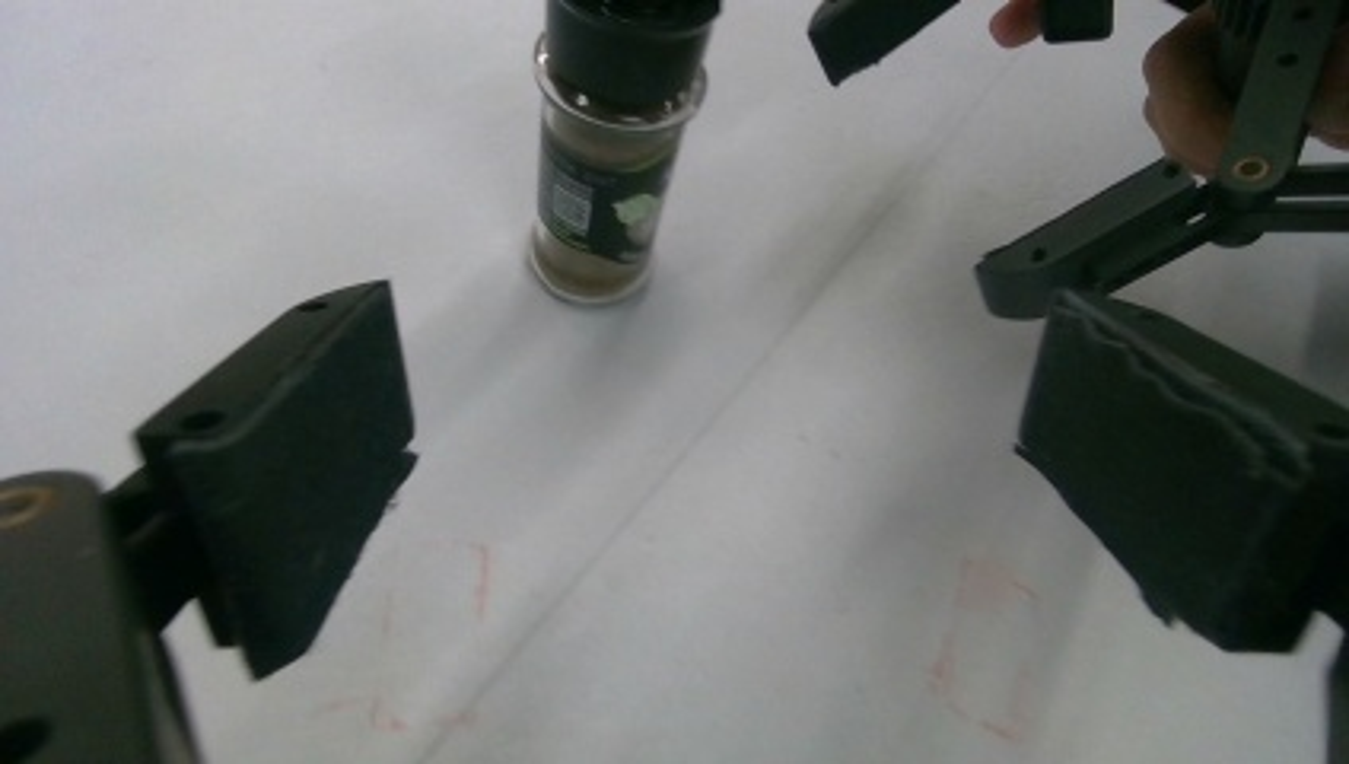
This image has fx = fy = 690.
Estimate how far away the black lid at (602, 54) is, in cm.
14.9
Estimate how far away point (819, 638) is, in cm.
18.7
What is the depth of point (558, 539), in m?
0.19
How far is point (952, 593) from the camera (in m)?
0.20
